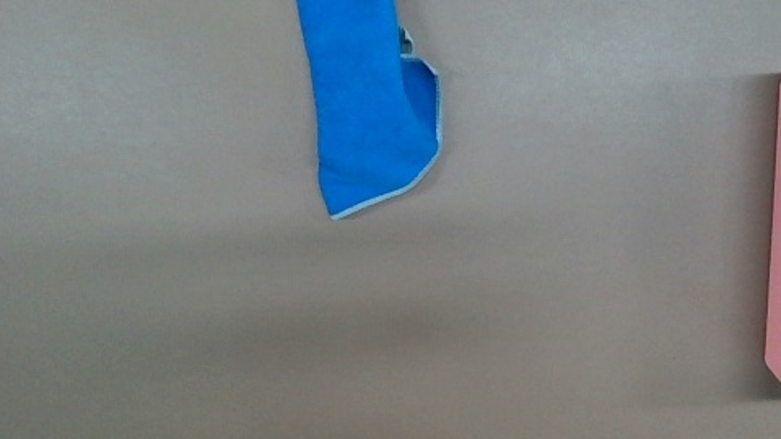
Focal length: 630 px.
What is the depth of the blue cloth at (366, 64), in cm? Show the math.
Real size ≈ 10.2 cm
Opposite edges: (311, 72), (418, 58)
Size in pixels = √((418 − 311)² + (72 − 58)²) = 108 px
Distance from the camera = focal length × real size / size in pixels = 630 × 10.2 / 108 = 59.5 cm
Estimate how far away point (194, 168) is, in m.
0.634
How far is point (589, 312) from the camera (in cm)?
65.1
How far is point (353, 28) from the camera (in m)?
0.591
